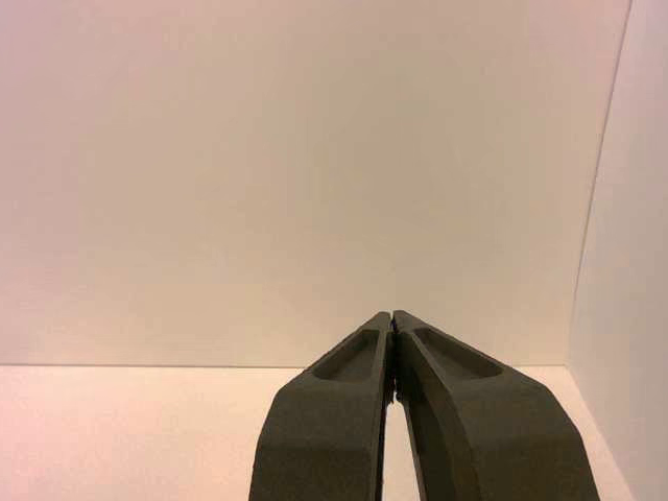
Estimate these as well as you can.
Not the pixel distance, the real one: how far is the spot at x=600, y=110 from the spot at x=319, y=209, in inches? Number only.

10.6

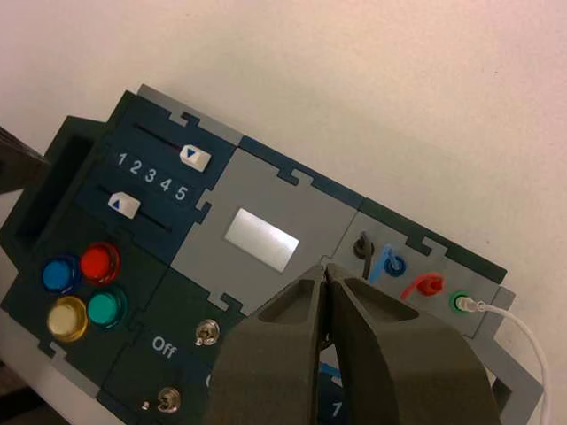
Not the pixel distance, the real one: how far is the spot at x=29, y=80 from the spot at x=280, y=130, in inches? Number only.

12.1

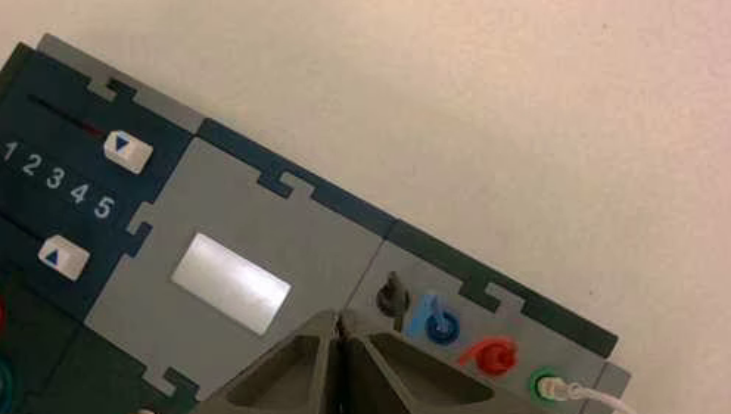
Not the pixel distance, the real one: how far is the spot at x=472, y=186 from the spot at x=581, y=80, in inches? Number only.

3.3

